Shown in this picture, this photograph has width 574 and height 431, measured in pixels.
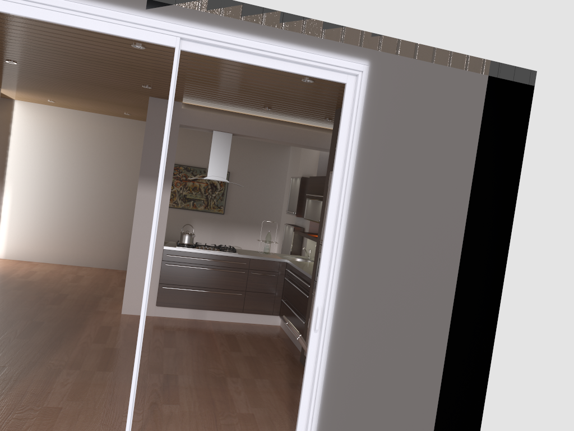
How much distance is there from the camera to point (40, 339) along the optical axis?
4.90 m

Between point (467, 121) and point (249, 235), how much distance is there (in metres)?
6.56

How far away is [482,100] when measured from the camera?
10.8 feet

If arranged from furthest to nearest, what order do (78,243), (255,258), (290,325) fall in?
(78,243) > (255,258) > (290,325)

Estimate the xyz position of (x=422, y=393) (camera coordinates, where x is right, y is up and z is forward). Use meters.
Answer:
(0.91, -1.19, 3.33)

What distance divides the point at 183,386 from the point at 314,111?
3151 mm

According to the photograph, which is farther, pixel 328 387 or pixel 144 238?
pixel 144 238

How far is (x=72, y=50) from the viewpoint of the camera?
13.8ft

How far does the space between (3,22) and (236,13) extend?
6.45 ft

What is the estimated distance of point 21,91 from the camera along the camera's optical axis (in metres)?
7.25

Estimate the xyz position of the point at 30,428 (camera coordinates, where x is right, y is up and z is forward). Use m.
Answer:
(-1.67, -1.39, 3.24)

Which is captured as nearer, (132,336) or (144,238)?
(132,336)

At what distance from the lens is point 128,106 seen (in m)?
7.21

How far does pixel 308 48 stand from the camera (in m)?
2.98

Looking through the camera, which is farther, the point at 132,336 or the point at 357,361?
the point at 132,336

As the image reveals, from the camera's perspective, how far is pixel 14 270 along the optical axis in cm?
772

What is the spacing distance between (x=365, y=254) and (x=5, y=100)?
7.67m

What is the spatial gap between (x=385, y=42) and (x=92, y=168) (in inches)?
273

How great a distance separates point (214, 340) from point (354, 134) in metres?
3.42

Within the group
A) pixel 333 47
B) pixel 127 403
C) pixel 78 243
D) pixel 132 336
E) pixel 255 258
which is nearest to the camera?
pixel 333 47

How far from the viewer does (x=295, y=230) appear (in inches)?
290

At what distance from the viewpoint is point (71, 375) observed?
4.15 m

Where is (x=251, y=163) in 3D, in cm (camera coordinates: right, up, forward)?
(-66, 98, 938)
